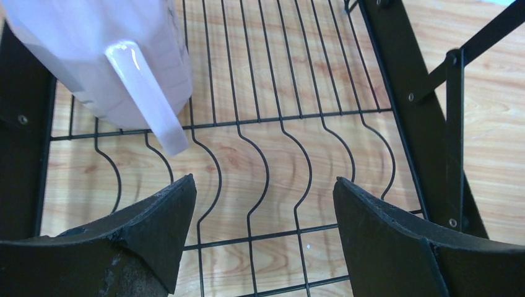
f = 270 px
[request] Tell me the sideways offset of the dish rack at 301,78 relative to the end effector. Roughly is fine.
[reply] Estimate: 3 centimetres right.
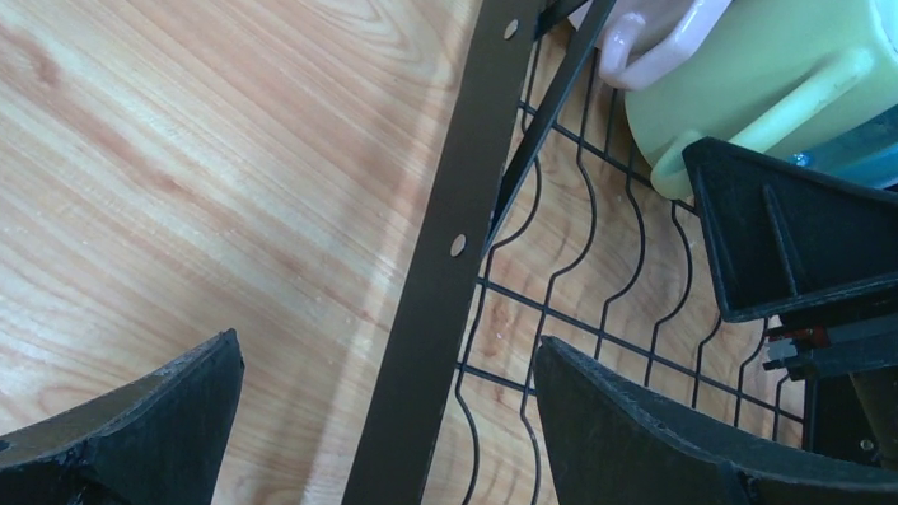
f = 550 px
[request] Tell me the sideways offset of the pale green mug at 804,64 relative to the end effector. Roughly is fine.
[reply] Estimate: 17 centimetres right.
